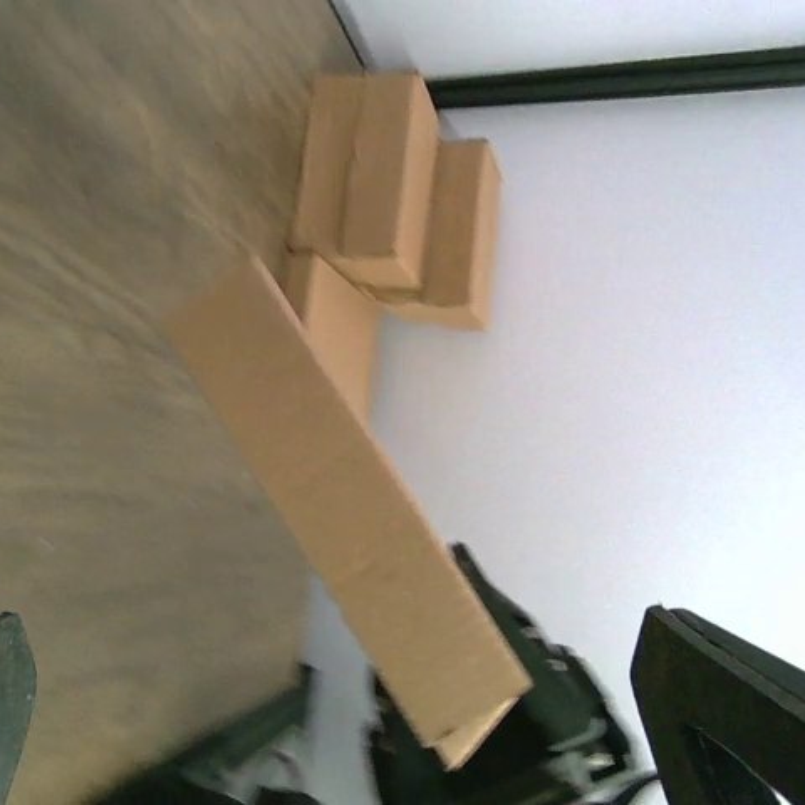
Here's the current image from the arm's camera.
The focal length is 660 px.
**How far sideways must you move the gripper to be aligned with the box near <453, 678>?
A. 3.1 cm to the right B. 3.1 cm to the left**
A. 3.1 cm to the right

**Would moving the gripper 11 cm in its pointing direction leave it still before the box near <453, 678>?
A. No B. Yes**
A. No

